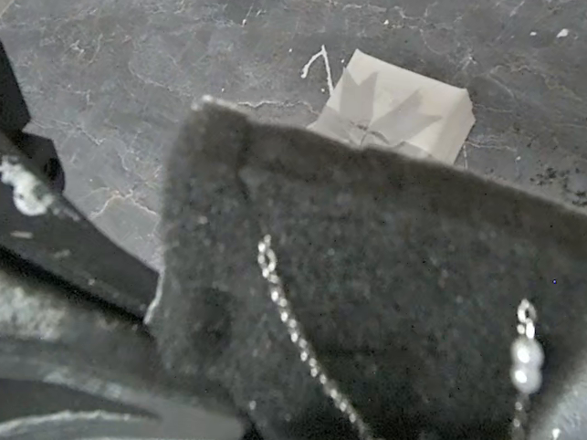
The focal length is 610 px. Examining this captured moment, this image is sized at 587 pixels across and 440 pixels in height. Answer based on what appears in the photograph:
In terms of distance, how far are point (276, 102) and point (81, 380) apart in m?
0.32

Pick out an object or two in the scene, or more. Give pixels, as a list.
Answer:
- necklace [312,355]

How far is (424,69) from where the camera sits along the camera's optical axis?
0.36m

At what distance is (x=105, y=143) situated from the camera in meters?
0.47

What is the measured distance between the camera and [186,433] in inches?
4.03

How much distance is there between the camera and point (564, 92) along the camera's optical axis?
315 mm

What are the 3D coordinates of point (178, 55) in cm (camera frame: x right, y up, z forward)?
(-8.6, 11.8, 46.2)

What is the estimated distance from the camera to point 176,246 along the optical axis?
3.34 inches

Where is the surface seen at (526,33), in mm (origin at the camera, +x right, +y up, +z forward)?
(136, 101, 334)

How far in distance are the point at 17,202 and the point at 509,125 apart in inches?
10.97

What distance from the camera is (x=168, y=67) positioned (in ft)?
1.52

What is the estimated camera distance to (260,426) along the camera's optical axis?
96 millimetres

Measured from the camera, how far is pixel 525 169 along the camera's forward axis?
0.31 m

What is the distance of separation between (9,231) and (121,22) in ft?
1.47

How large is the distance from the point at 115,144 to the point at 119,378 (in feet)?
1.27
